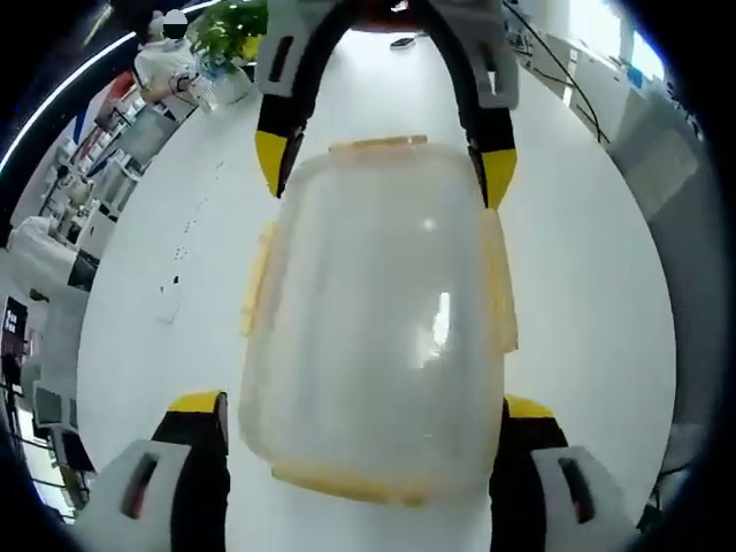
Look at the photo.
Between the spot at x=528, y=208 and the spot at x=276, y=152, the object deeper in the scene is the spot at x=528, y=208.
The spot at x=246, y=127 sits 36 cm from the camera.
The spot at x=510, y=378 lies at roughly 13 cm from the camera.
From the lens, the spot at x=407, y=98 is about 28 cm away.
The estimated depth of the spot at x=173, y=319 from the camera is 22 cm.
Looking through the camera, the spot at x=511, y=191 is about 18 cm away.
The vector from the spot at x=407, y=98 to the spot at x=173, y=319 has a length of 43 cm.
